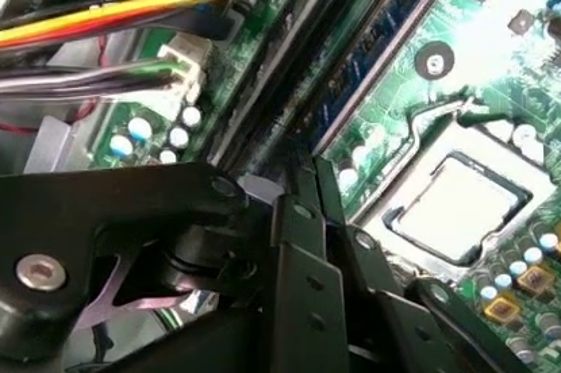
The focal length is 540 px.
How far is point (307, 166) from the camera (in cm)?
15.8
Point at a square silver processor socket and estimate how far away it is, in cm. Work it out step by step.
Position in the image: (468, 192)
Endpoints: (411, 264), (506, 145)
Size in pixels = √((506 - 411)² + (264 - 145)²) = 152 px
Real size ≈ 5.5 cm
Distance = focal length · real size / size in pixels = 540 · 5.5 / 152 = 19.5 cm
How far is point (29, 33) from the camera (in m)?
0.116
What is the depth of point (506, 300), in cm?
20.5
